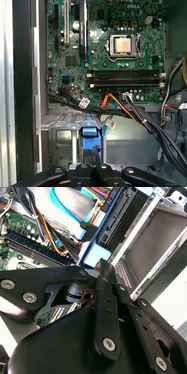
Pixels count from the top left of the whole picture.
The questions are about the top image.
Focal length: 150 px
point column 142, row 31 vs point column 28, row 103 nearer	Point column 28, row 103
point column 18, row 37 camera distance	16 cm
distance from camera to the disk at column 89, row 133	18 cm
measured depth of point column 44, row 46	30 cm
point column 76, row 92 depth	32 cm
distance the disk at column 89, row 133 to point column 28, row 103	8 cm
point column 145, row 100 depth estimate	33 cm
